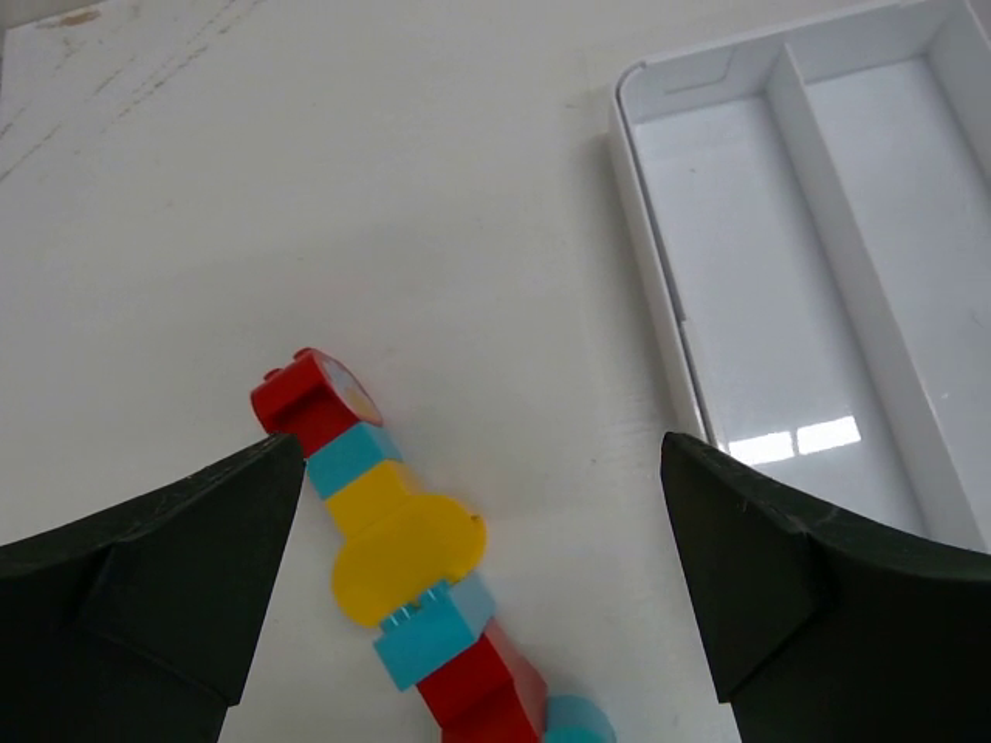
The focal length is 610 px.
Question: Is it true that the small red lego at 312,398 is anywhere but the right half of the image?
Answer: yes

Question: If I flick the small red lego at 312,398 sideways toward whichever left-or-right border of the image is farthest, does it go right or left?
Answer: right

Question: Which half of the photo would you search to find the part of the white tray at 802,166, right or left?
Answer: right

